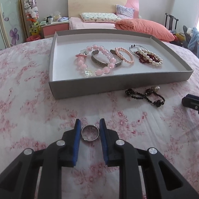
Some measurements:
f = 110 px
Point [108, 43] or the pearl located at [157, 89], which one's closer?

The pearl located at [157, 89]

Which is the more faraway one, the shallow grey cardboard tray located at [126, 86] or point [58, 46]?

Point [58, 46]

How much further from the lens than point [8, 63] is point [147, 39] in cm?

12.4 centimetres

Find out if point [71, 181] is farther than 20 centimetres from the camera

No

